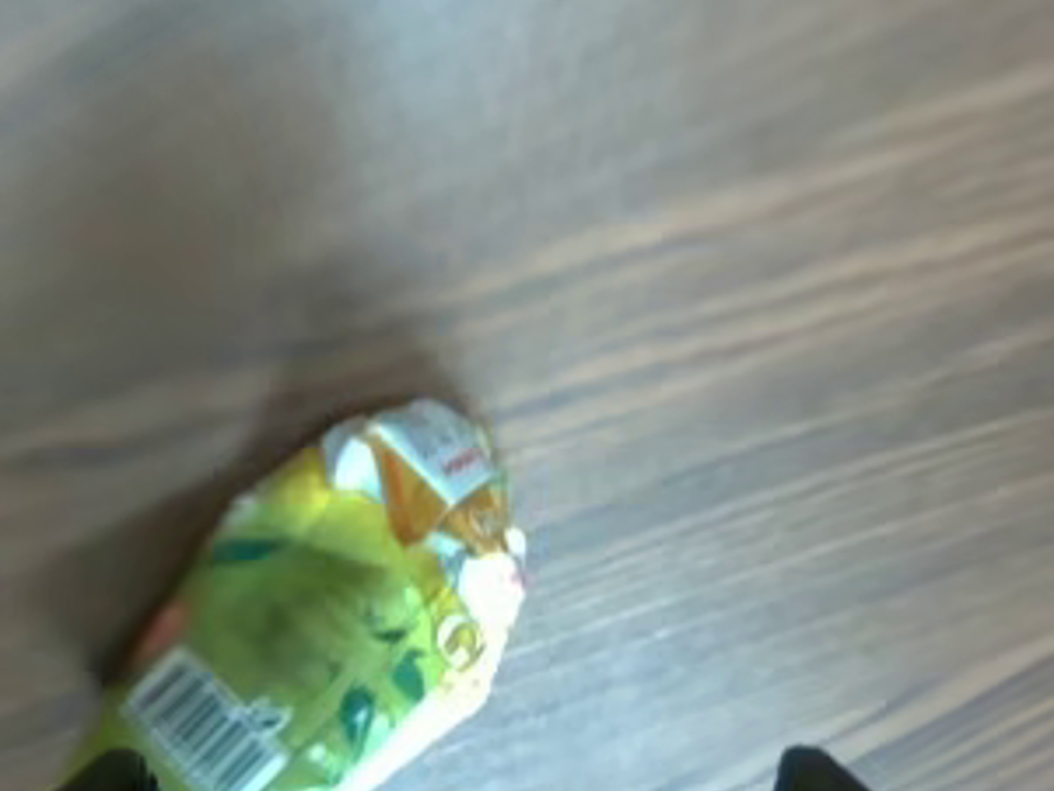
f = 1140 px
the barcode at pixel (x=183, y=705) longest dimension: 3.8 centimetres
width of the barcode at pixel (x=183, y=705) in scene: 2.1 centimetres
